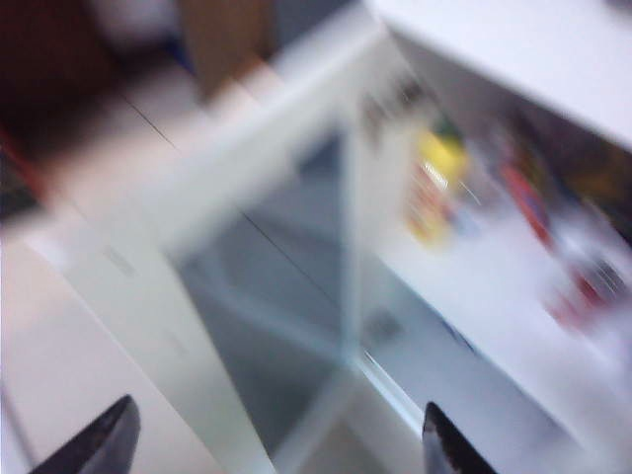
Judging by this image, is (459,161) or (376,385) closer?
(459,161)

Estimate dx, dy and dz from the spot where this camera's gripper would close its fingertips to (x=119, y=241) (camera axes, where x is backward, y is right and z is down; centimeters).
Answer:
(-22.7, -13.5, -3.3)

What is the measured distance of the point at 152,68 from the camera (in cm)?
208.0

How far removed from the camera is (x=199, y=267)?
41.4 centimetres

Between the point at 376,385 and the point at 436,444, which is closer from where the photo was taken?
the point at 436,444

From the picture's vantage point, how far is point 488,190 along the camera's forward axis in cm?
75.2

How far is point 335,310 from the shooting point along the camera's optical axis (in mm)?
777

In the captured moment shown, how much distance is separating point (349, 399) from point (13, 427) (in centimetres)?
83.4

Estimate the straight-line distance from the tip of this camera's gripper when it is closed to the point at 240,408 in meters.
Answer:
0.605

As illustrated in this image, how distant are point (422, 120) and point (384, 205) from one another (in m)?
0.141

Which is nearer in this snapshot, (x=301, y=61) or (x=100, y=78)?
(x=301, y=61)

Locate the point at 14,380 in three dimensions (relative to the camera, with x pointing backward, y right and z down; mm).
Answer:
(-1183, -810, 383)

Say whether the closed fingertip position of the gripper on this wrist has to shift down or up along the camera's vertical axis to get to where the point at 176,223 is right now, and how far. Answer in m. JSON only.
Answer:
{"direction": "up", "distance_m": 0.047}

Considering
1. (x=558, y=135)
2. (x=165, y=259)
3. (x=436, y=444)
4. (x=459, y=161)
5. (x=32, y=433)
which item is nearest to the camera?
(x=436, y=444)

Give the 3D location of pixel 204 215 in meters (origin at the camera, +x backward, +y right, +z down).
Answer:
(-0.384, -0.100, -0.017)

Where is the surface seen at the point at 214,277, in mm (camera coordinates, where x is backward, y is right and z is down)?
(-443, -105, 42)

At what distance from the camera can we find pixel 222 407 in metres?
0.599

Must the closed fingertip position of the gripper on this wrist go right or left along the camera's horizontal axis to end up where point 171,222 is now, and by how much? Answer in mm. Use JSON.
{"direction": "left", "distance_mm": 110}

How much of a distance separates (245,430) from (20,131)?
163.3 cm

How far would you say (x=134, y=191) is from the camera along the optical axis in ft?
1.039

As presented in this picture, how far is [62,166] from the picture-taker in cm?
168.7

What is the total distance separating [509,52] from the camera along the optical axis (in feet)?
1.207

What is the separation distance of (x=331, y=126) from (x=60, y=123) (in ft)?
5.815

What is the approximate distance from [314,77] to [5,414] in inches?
47.50

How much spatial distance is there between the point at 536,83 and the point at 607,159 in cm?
57.5

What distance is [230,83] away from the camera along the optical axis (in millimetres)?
1850

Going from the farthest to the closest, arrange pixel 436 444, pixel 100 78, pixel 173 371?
pixel 100 78 > pixel 173 371 > pixel 436 444
